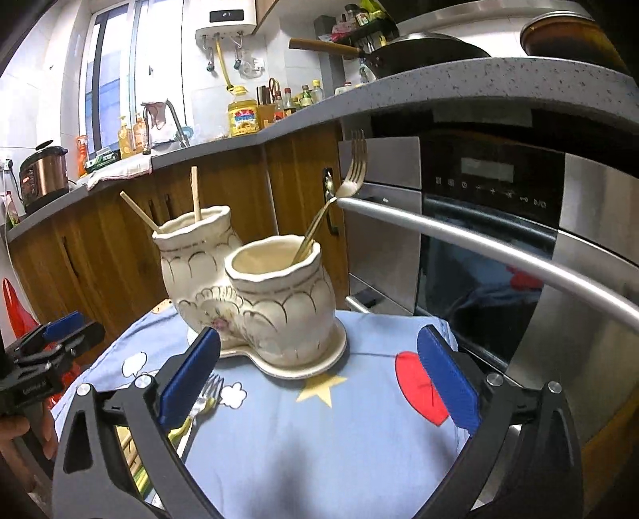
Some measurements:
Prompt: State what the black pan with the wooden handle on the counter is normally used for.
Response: Frying or cooking food.

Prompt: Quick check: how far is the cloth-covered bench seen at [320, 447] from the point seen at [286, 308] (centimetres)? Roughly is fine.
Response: 12 centimetres

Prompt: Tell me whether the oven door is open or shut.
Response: The oven door is shut.

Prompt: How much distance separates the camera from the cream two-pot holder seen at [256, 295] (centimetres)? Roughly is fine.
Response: 17 centimetres

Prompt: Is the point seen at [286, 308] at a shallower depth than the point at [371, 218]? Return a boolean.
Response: True

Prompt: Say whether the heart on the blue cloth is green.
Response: No, the heart on the blue cloth is red.

